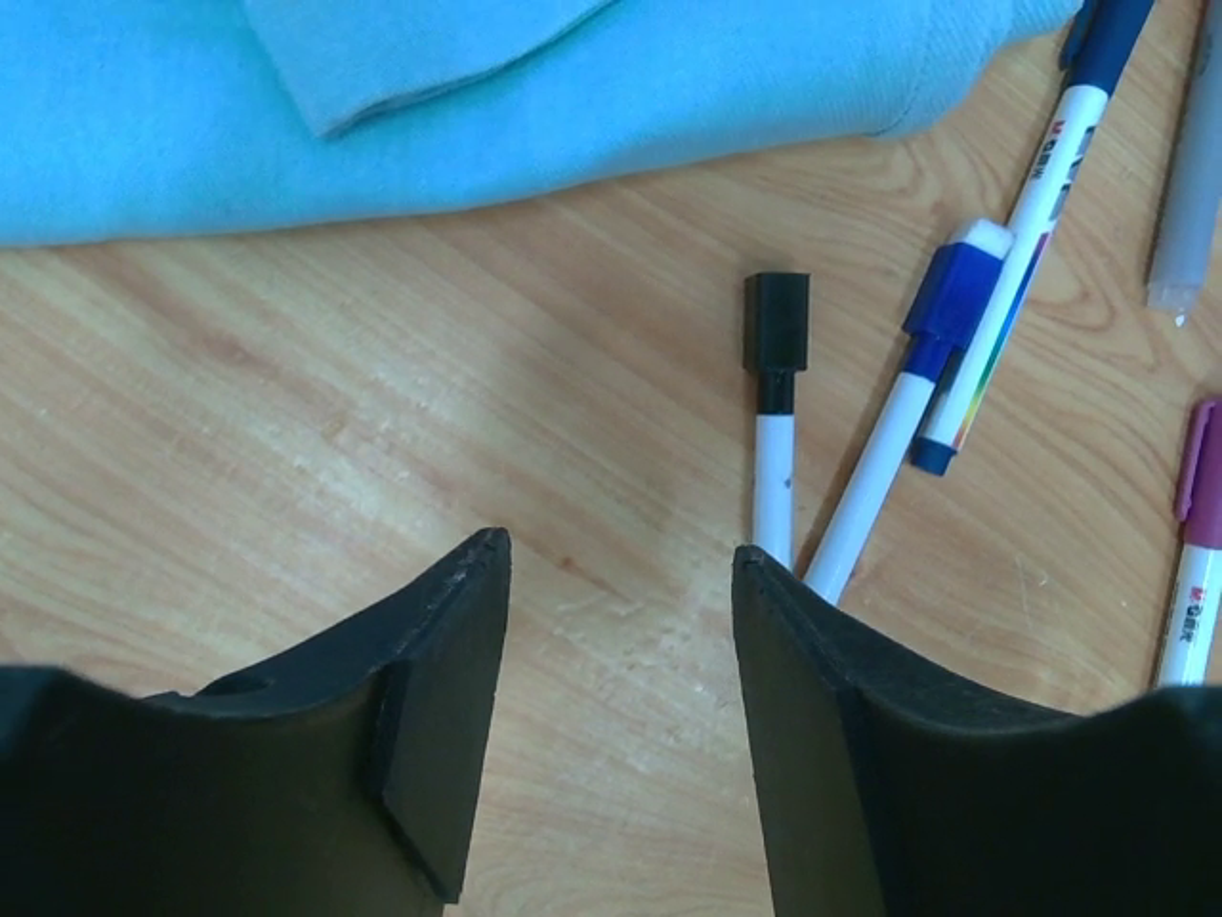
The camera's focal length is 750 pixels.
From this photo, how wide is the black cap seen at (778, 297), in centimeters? 1.4
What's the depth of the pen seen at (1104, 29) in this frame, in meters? 0.177
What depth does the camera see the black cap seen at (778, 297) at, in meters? 0.173
